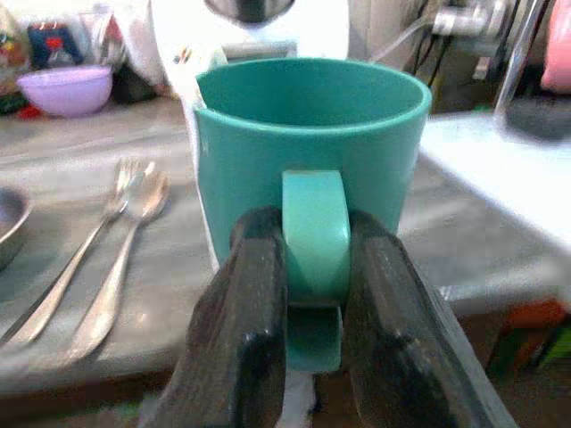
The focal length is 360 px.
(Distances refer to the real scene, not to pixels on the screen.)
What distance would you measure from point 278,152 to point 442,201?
264 millimetres

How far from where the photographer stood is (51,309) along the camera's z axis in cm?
22.0

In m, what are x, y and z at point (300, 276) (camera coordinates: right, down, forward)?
(0.003, 0.014, 0.076)

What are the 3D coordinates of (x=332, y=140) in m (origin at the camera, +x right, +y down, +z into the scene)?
(0.011, -0.017, 0.086)

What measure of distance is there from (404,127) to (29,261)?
0.280 m

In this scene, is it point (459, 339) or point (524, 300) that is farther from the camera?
point (524, 300)

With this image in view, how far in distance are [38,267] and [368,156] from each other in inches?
10.26

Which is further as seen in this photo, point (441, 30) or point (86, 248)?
point (441, 30)

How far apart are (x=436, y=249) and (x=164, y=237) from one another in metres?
0.203

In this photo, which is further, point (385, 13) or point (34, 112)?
point (385, 13)

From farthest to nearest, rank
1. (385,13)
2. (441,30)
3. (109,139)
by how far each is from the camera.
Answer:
1. (385,13)
2. (441,30)
3. (109,139)

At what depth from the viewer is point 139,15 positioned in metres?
0.683

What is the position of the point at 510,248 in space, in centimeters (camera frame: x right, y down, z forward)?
(15.9, 2.7, 25.5)

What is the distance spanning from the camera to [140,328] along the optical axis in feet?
0.680

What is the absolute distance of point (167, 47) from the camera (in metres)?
0.558

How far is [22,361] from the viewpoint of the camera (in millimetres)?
195

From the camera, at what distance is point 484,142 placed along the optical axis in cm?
44.7

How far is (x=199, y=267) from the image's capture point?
250mm

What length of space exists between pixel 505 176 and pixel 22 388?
41.7cm

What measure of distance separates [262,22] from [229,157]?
557mm

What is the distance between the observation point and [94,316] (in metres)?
0.216

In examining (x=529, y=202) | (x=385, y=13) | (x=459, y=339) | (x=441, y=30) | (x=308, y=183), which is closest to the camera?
(x=459, y=339)

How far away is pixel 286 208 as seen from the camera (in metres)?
0.082
